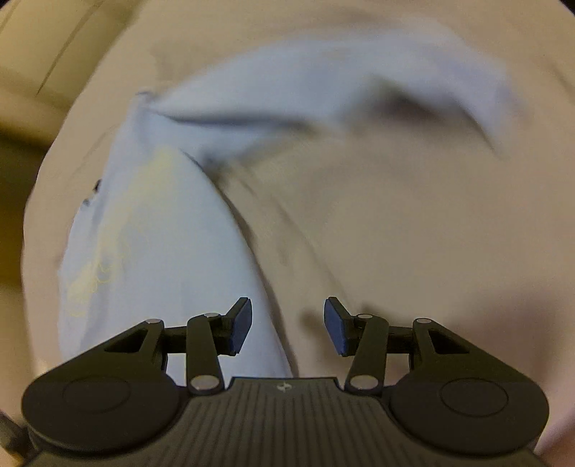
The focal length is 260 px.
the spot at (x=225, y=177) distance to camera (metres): 0.24
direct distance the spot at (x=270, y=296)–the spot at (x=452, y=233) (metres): 0.14
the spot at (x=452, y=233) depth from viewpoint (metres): 0.15
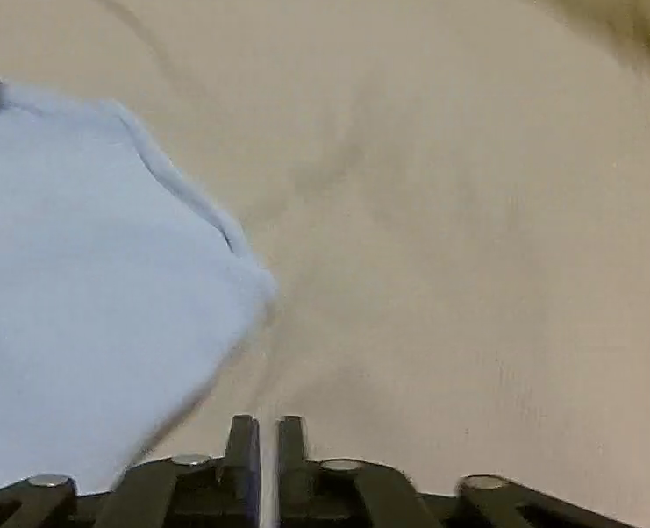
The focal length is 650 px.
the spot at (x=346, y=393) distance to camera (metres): 0.33
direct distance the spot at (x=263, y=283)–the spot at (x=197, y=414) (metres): 0.09
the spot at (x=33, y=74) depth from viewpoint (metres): 0.38
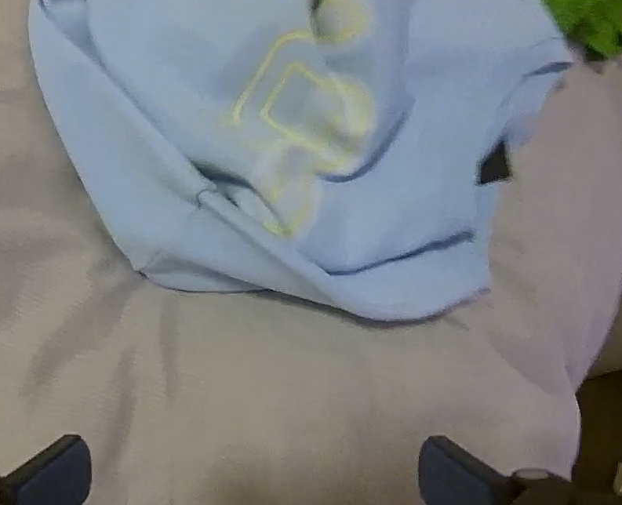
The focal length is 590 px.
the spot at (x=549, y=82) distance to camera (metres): 0.40
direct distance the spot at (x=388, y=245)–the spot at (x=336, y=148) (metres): 0.06
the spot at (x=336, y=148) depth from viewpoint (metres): 0.34
